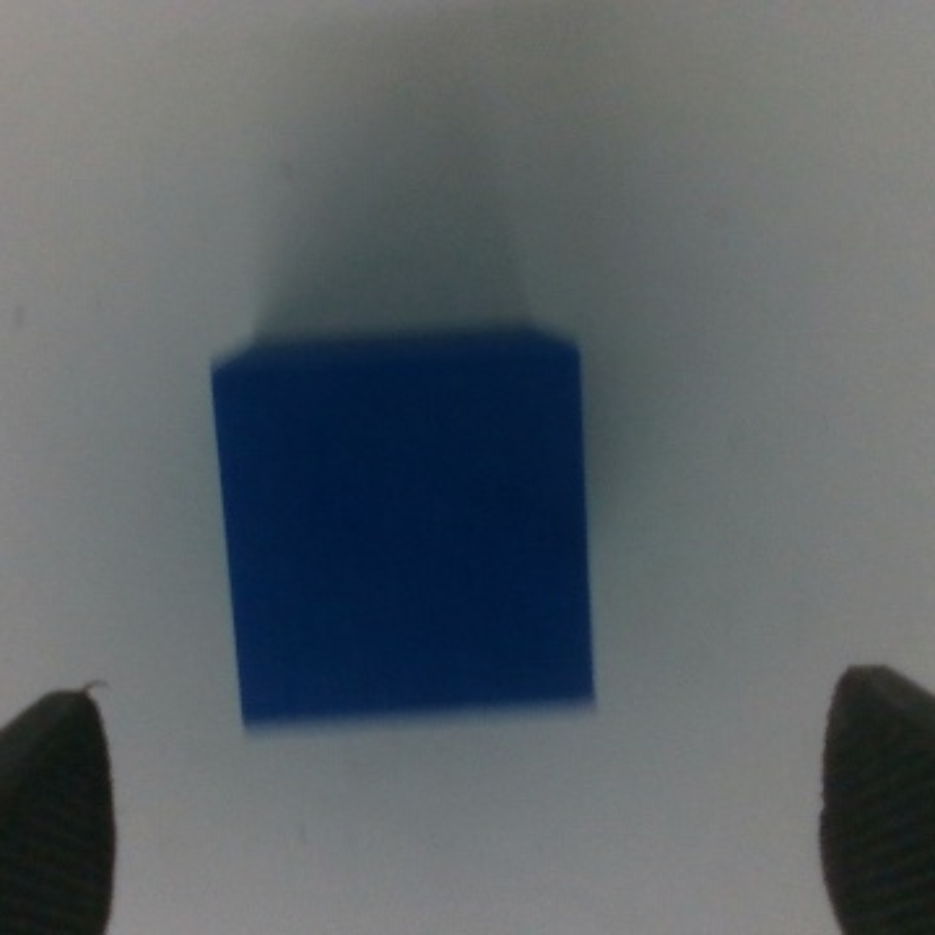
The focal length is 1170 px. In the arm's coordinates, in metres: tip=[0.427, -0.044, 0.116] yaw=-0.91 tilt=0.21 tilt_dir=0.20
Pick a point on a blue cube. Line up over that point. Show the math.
Blue cube: at (406, 528)
Going straight down, the gripper lands at: (423, 628)
Gap right in the picture ≈ -0.003 m
Gap up in the picture ≈ 0.015 m
Picture right, in the arm's axes = (cos(yaw), sin(yaw)) = (cos(-0.91), sin(-0.91)) = (0.614, -0.790)
Picture up, in the arm's axes = (-sin(yaw), cos(yaw)) = (0.790, 0.614)
Move = gap right × picture right + gap up × picture up = -0.003 × (0.614, -0.790) + 0.015 × (0.790, 0.614) = (0.010, 0.012) m
Goal = tip + move = (0.427, -0.044) + (0.010, 0.012) = (0.437, -0.032) m
Length of the move = √(0.010² + 0.012²) = 0.016 m
Lined up already (within 0.02 m)? 0.016 < 0.02, so yes
